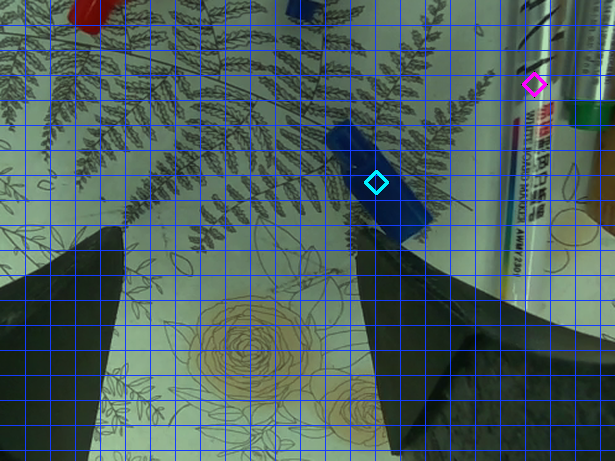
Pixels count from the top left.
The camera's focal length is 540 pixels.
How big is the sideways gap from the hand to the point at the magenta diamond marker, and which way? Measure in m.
Right: 0.070 meters.
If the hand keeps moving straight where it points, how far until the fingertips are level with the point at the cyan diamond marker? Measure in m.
0.008 meters.
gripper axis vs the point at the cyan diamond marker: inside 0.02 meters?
No.
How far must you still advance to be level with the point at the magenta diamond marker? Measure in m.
0.016 meters.
